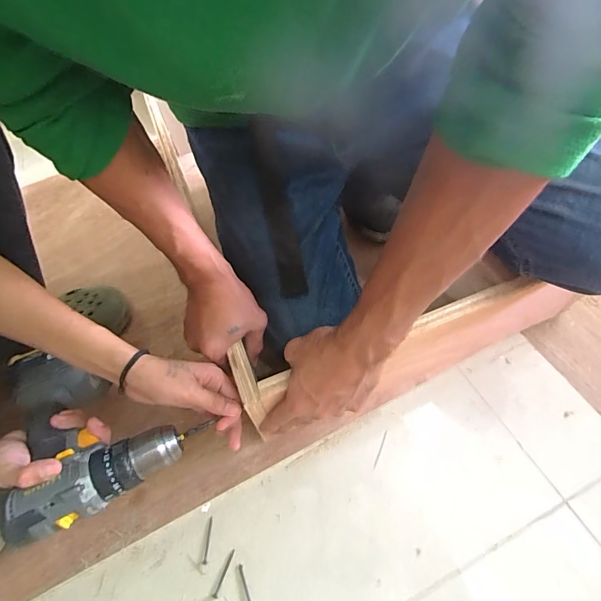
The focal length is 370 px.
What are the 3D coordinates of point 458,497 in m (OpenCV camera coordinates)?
(0.200, 0.250, 0.469)

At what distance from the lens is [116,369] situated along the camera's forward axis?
0.374 meters

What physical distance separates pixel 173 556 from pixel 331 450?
0.230 m

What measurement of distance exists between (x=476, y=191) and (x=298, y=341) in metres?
0.225

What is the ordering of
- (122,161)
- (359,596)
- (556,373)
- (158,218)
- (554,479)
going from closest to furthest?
1. (122,161)
2. (158,218)
3. (359,596)
4. (554,479)
5. (556,373)

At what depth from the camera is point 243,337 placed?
433 mm

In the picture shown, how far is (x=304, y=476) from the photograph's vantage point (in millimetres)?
487

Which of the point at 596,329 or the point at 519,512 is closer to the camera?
the point at 519,512

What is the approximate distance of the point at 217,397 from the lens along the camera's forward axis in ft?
1.288

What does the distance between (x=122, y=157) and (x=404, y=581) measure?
1.729ft

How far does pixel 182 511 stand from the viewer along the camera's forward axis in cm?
47.0

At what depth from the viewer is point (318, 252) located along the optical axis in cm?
46.0

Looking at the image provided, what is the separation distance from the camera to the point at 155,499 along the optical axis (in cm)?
47.7

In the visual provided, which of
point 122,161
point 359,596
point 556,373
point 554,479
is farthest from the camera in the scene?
point 556,373

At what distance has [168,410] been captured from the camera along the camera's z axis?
0.547 metres

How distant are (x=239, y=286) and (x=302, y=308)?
80mm

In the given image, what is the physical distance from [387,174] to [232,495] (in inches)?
22.13

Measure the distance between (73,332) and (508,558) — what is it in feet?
1.780

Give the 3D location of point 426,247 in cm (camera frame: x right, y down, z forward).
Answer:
(9.0, -3.8, 26.4)

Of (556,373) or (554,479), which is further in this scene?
(556,373)

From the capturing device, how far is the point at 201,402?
38.2 centimetres

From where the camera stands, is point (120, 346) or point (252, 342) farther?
point (252, 342)

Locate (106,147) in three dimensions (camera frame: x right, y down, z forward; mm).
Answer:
(-163, -128, 309)
